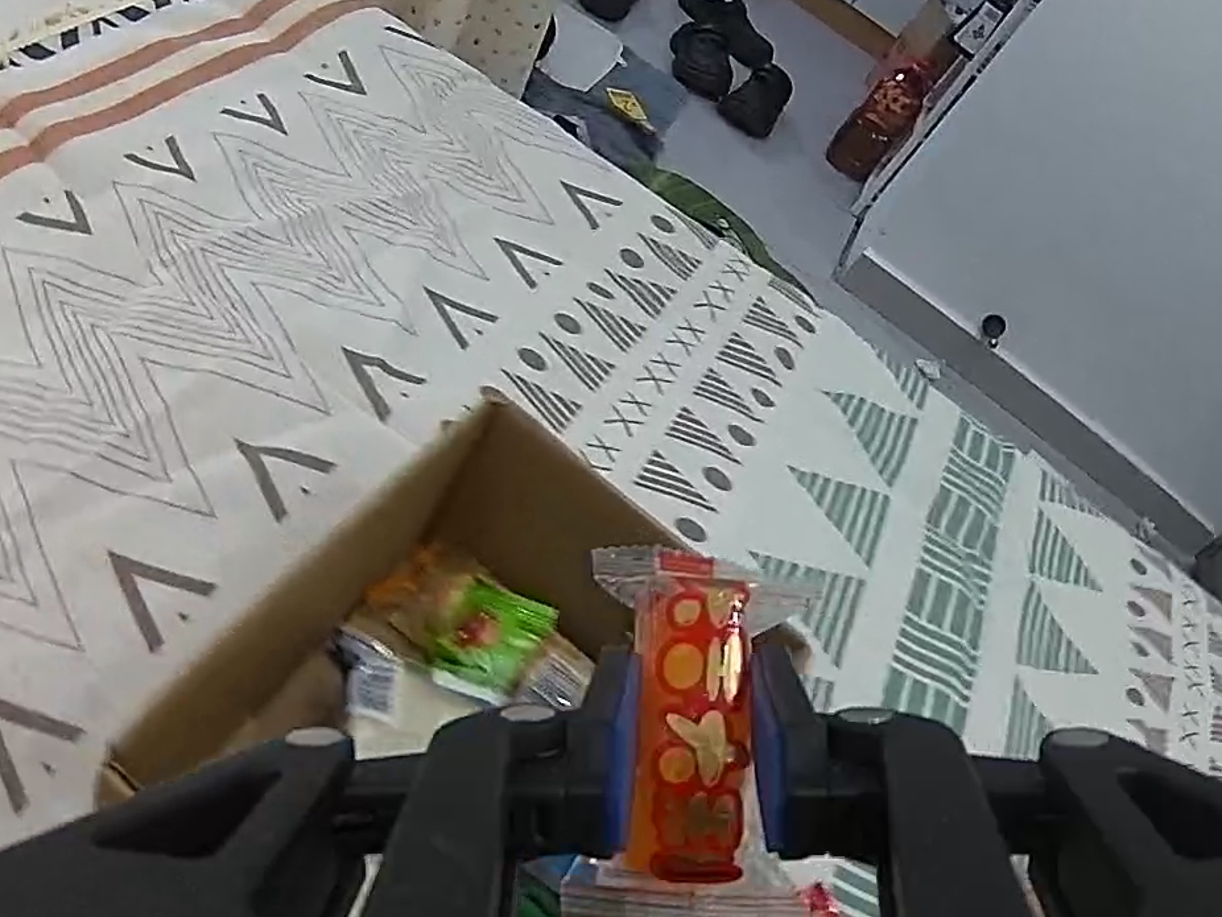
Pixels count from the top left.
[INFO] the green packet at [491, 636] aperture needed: 1.3 inches.
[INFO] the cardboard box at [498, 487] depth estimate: 14.6 inches.
